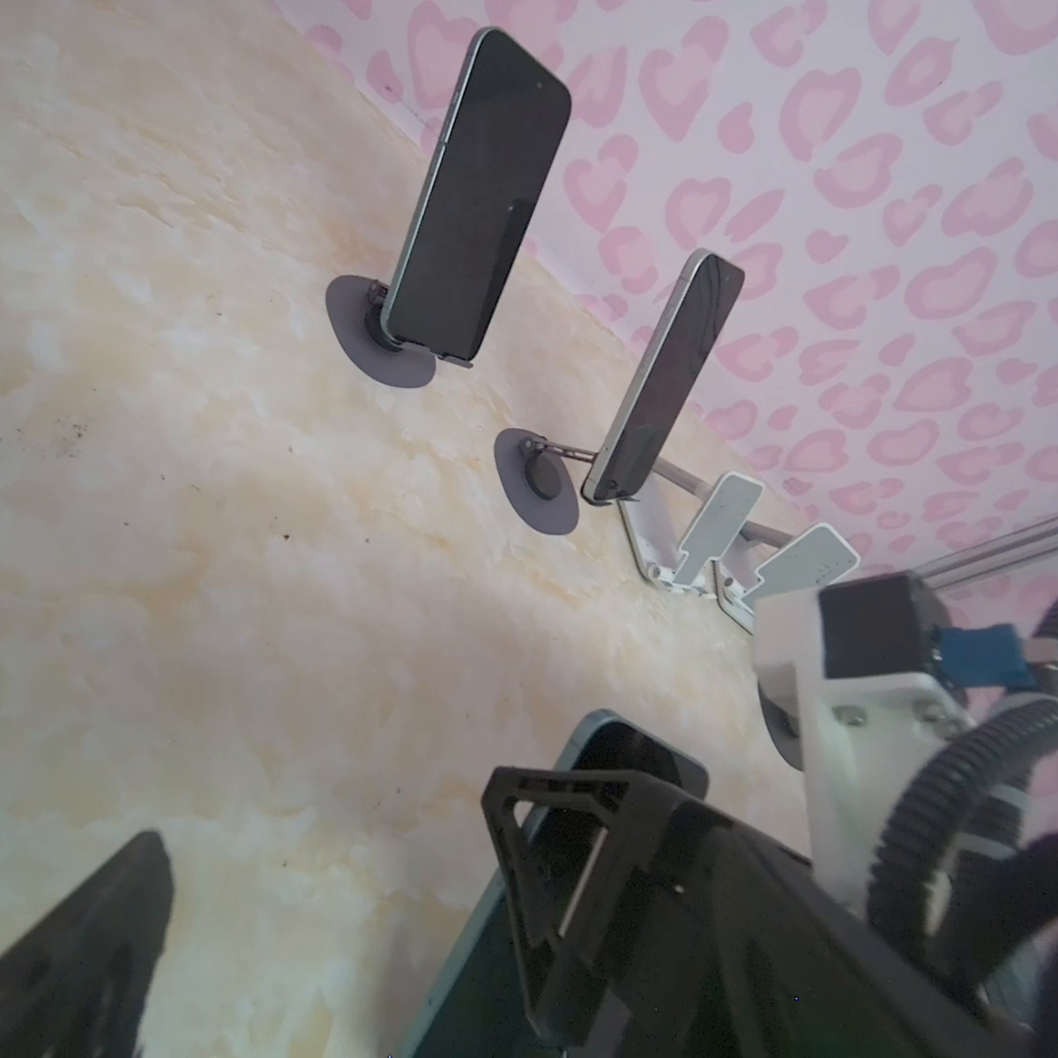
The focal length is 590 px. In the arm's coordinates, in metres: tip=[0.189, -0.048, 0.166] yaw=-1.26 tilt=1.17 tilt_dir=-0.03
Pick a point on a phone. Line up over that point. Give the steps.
Phone: at (507, 115)
Going straight down, the gripper lands at: (151, 905)
Error right in the image ≈ 0.050 m
Error up in the image ≈ 0.324 m
Image right, in the arm's axes = (cos(yaw), sin(yaw)) = (cos(-1.26), sin(-1.26)) = (0.306, -0.952)
Image up, in the arm's axes = (-sin(yaw), cos(yaw)) = (0.952, 0.306)
Move = error right * image right + error up * image up = 0.050 * (0.306, -0.952) + 0.324 * (0.952, 0.306) = (0.324, 0.052) m
Goal = tip + move = (0.189, -0.048) + (0.324, 0.052) = (0.513, 0.004) m
Length of the move = sqrt(0.324^2 + 0.052^2) = 0.328 m
Already lined up (within 0.02 m)? 0.328 >= 0.02, so no
